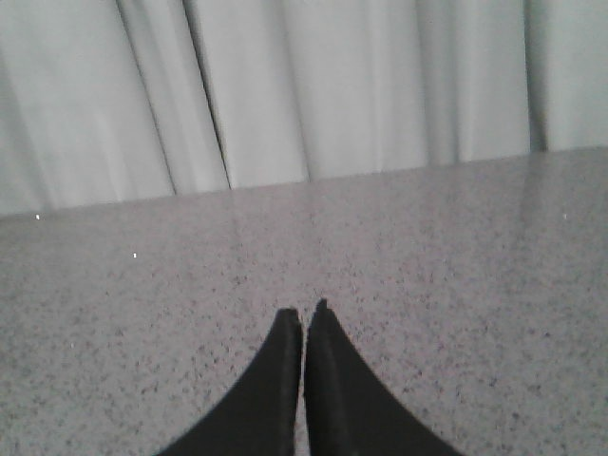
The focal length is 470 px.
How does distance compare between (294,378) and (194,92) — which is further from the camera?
(194,92)

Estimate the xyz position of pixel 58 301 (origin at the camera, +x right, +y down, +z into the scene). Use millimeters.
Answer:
(-203, 76, 389)

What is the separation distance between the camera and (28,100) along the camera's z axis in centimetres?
57.9

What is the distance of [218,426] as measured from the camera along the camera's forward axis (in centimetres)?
6.7

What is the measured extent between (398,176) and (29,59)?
1.524 feet

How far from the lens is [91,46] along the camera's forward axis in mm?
547

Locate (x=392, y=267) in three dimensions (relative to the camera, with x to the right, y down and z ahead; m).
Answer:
(0.071, 0.047, 0.378)

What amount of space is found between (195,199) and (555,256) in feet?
1.313

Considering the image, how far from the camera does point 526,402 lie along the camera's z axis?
0.239 meters

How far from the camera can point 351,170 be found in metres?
0.620

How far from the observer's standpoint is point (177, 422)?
0.828ft

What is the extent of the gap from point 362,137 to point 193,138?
8.42 inches

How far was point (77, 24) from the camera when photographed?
0.540m

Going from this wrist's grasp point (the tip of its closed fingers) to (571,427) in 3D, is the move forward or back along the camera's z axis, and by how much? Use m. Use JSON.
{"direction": "forward", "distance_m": 0.105}

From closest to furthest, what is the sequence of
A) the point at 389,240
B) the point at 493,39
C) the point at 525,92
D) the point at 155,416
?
the point at 155,416 → the point at 389,240 → the point at 493,39 → the point at 525,92

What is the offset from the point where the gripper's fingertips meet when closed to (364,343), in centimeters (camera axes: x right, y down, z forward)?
(3.8, 5.1, 17.8)

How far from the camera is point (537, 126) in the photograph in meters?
0.616

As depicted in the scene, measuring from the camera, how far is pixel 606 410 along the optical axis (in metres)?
0.228

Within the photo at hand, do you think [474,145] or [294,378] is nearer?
[294,378]

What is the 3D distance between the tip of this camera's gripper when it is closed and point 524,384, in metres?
0.187

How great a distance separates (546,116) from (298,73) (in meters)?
0.321

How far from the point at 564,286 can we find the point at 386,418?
308 mm

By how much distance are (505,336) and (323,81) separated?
1.295 ft

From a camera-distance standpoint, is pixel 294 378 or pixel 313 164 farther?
pixel 313 164

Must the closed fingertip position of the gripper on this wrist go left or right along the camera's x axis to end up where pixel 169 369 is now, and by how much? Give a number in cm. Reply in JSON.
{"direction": "left", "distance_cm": 8.4}

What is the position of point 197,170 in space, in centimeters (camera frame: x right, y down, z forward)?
(-13.9, -5.0, 60.4)

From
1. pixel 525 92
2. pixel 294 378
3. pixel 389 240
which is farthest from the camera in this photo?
pixel 525 92
